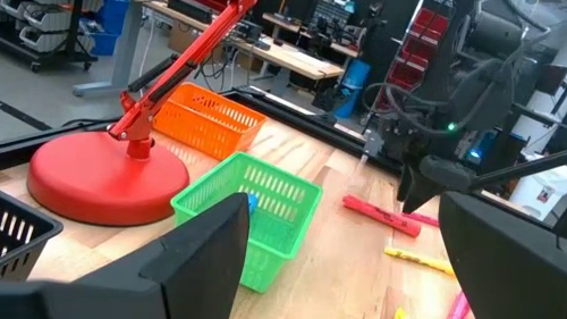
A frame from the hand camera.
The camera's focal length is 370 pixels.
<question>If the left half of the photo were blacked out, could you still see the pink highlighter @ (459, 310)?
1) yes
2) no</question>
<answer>1) yes</answer>
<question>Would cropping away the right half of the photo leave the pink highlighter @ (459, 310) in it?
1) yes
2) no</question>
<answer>2) no</answer>
